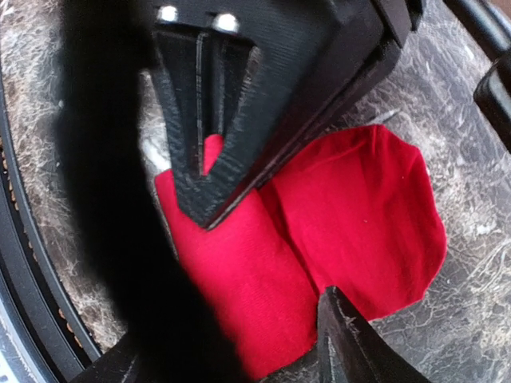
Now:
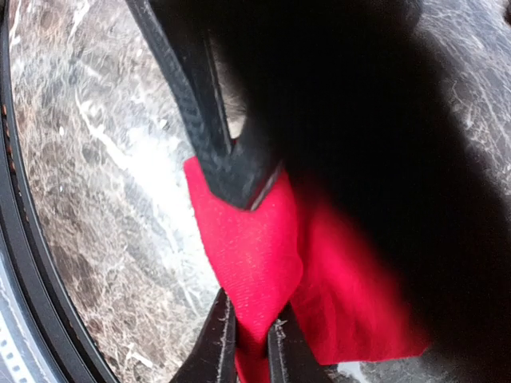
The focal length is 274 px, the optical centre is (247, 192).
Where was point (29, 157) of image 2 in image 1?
[20, 132]
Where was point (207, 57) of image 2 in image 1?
moved
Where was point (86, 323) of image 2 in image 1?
[81, 312]
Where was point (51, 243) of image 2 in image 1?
[42, 224]
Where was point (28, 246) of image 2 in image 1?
[13, 228]
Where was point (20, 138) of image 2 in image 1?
[8, 110]
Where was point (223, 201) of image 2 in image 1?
moved
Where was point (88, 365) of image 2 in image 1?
[81, 358]
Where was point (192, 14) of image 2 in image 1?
moved
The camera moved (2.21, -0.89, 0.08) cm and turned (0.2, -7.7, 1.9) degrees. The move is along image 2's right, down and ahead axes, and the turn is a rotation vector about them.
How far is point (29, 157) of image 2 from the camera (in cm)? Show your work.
Match in image 1: (20, 132)
Lens distortion: too large to triangulate
Depth by eye ≈ 13.6 cm
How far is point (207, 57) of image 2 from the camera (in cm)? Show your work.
Match in image 1: it moved, so can't triangulate
Depth by eye ≈ 6.6 cm
